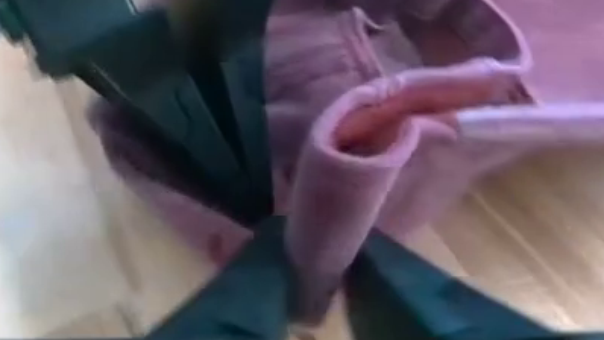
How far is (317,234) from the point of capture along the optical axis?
0.09 metres

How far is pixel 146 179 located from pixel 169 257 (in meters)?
0.03

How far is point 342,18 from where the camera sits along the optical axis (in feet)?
0.59

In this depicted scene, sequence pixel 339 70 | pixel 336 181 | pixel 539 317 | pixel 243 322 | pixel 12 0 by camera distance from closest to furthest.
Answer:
1. pixel 243 322
2. pixel 336 181
3. pixel 12 0
4. pixel 539 317
5. pixel 339 70

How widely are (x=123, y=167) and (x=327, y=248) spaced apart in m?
0.09

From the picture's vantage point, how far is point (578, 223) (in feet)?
0.53

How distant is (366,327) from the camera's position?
0.276 feet

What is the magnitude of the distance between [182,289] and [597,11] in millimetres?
175

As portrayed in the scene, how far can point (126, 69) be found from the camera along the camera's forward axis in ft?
0.38

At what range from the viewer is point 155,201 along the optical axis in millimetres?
150

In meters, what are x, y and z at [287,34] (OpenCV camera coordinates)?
(-0.005, -0.048, 0.173)

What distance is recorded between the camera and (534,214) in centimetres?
16.5

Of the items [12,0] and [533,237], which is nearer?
[12,0]

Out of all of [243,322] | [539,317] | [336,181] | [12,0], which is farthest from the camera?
[539,317]

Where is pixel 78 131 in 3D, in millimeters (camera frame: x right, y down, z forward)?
(-87, -15, 184)

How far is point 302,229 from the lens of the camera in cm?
8.8

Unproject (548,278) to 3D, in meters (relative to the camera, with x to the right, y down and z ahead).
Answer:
(0.073, 0.032, 0.152)

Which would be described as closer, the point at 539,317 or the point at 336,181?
the point at 336,181

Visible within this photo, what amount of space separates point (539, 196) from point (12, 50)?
0.728ft

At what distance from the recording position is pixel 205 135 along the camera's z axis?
0.448 ft

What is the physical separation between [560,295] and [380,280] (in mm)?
98

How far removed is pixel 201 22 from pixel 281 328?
0.284ft

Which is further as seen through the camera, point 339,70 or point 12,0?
point 339,70
